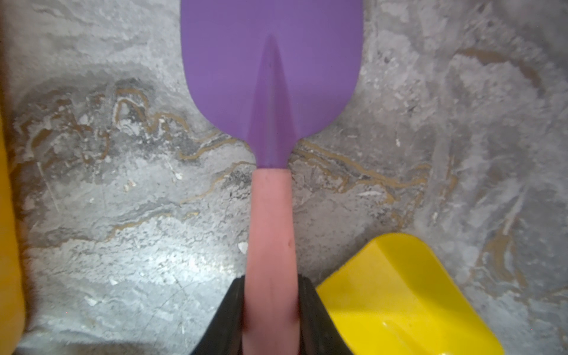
Query: Distance of the surface at (171, 22) from the lens, in centimetres?
Result: about 9.0 cm
Query: Tell me how far into the scene the surface at (486, 257) sits, measured from the camera. Answer in centimetres.
Result: about 9.5 cm
Query: If you measured straight from the surface at (359, 64) to the surface at (352, 180) with a ruler, what would you get, in centimetres?
Result: about 4.7 cm
